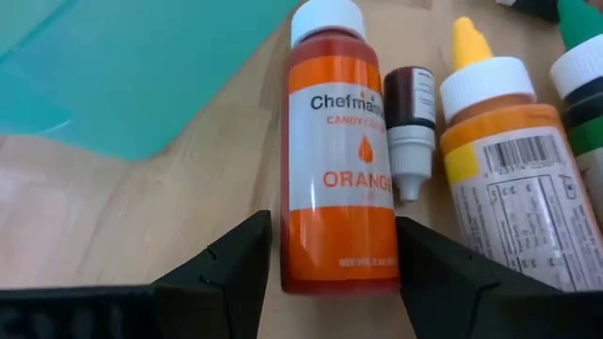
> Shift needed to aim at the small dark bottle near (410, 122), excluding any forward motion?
right 1.1 inches, up 1.4 inches
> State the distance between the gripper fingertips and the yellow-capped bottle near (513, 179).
2.3 inches
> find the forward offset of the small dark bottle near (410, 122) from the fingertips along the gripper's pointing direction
0.4 inches
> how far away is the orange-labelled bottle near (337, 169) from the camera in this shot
3.4 inches
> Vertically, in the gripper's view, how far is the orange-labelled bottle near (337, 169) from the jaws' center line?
up 1.0 inches
